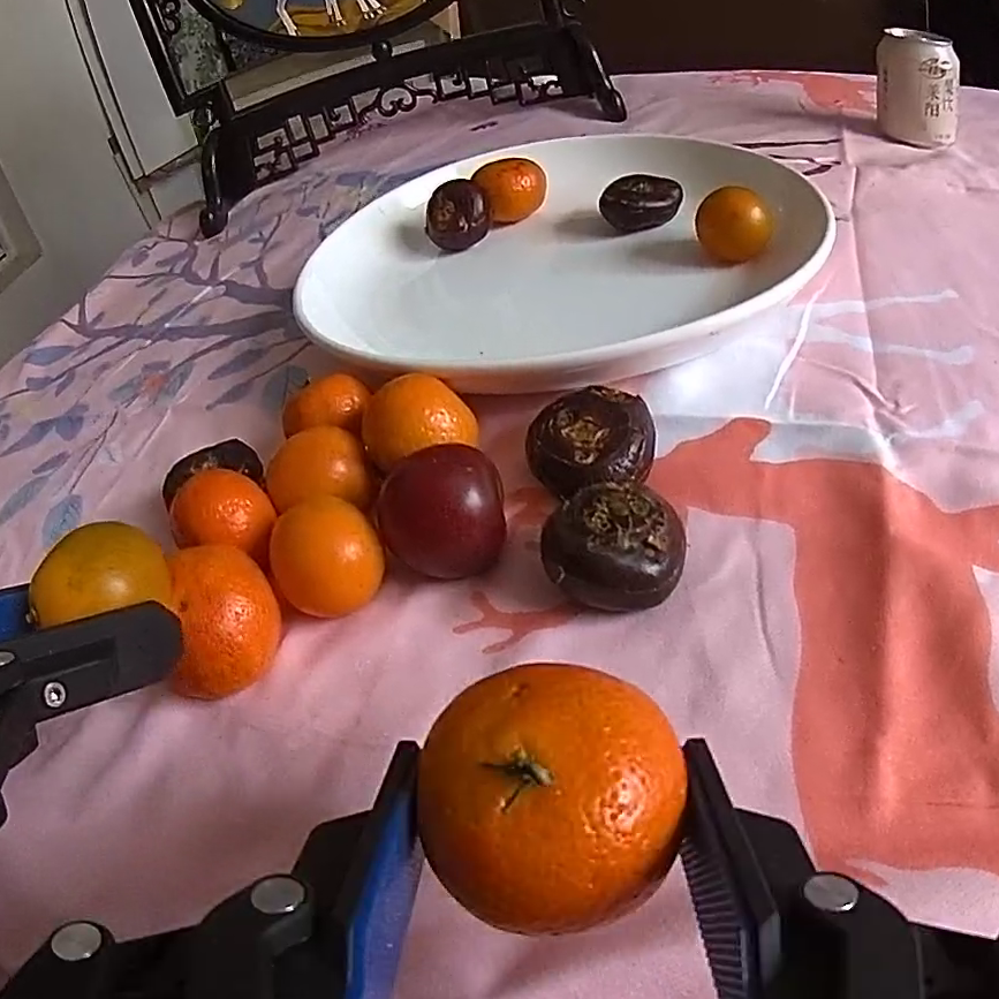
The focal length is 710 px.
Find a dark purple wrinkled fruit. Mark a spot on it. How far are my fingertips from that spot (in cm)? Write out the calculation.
Where the fingertips would meet: pixel (564, 775), depth ≈ 12.9 cm
Dark purple wrinkled fruit: pixel (596, 433), depth ≈ 21.7 cm
Forward = object depth - fingertip depth = 21.7 - 12.9 = 8.8 cm
Right of the fingertips ≈ 1.1 cm
Down from the fingertips ≈ -8.2 cm
Straight-line distance = sqrt(forward^2 + right^2 + down^2) = sqrt(8.8^2 + 1.1^2 + (-8.2)^2) = 12.1 cm
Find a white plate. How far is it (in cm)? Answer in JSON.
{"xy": [557, 304], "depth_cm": 29.6}
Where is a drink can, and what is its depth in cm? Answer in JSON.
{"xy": [915, 65], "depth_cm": 35.3}
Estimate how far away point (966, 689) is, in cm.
15.7
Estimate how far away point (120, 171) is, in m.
1.13
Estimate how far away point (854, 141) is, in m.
0.40
